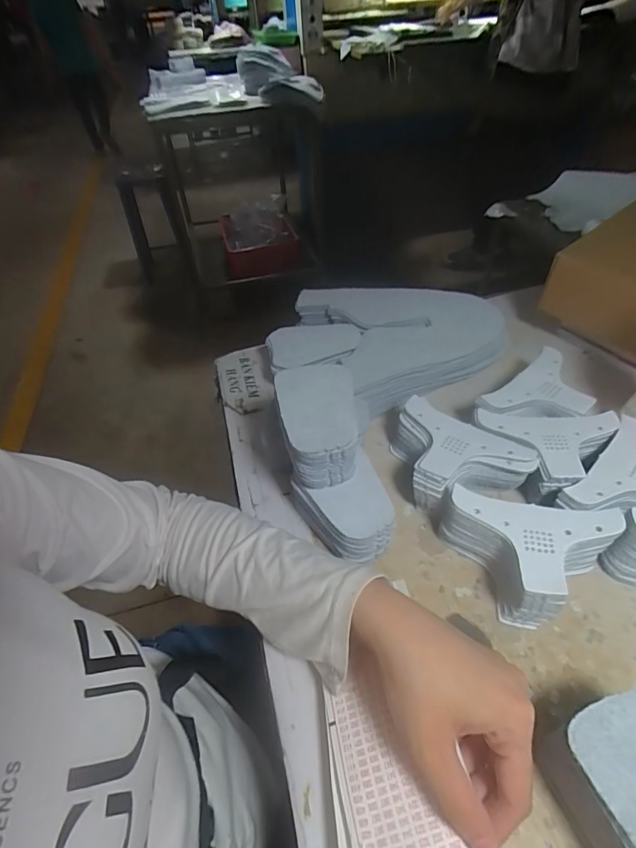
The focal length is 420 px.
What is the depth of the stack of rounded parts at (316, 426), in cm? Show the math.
Opposite edges: (310, 365), (331, 486)
Physical size ≈ 10.2 cm
Size in the image = √((331 − 310)² + (486 − 365)²) = 123 px
Depth = focal length × physical size ÷ size in the image = 420 × 10.2 ÷ 123 = 34.8 cm
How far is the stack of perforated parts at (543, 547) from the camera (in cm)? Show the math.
Opposite edges: (443, 504), (623, 532)
Physical size ≈ 14.0 cm
Size in the image = √((623 − 443)² + (532 − 504)²) = 182 px
Depth = focal length × physical size ÷ size in the image = 420 × 14.0 ÷ 182 = 32.3 cm
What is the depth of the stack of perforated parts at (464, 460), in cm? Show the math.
Opposite edges: (400, 409), (532, 472)
Physical size ≈ 13.9 cm
Size in the image = √((532 − 400)² + (472 − 409)²) = 146 px
Depth = focal length × physical size ÷ size in the image = 420 × 13.9 ÷ 146 = 40.0 cm
